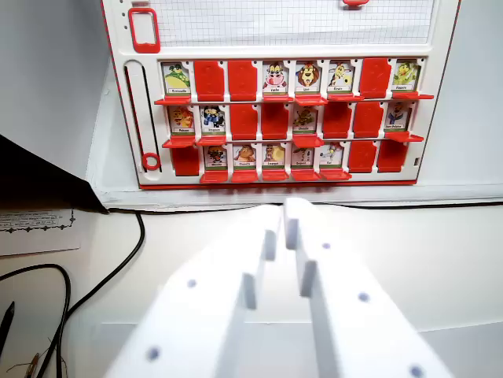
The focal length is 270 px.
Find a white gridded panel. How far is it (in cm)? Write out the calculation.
Position in the image: (290, 19)
Edges: (158, 23), (429, 23)
Size in the image = 429 - 158 = 271 px
Physical size ≈ 24.4 cm
Depth = focal length × physical size / size in the image = 270 × 24.4 / 271 = 24.3 cm
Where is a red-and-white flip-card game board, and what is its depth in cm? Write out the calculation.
Position in the image: (126, 94)
Edges: (120, 94), (438, 94)
Size in the image = 438 - 120 = 318 px
Physical size ≈ 30.9 cm
Depth = focal length × physical size / size in the image = 270 × 30.9 / 318 = 26.2 cm
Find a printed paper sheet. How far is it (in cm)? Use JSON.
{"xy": [35, 228], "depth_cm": 29.6}
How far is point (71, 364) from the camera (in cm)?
23.9
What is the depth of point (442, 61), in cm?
25.6
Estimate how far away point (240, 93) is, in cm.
26.6
